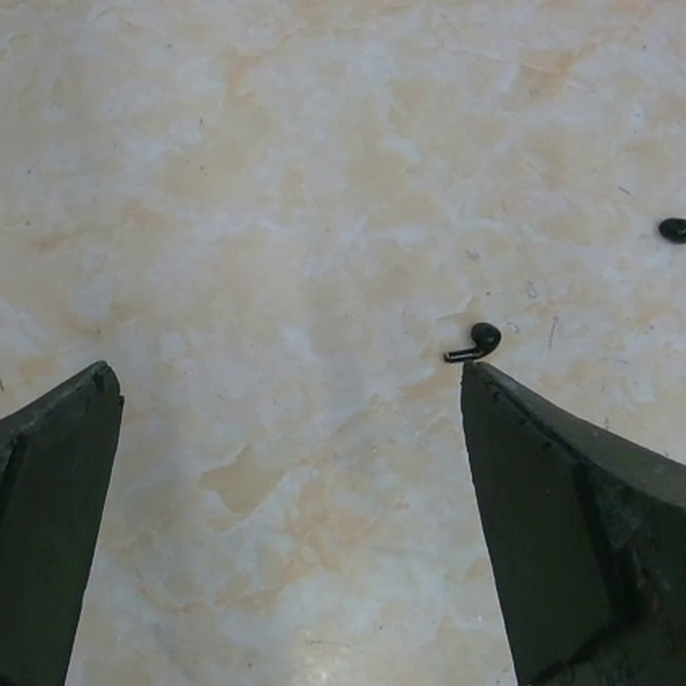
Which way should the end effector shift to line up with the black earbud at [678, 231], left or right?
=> right
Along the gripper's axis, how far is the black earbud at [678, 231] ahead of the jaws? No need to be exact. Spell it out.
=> eighteen centimetres
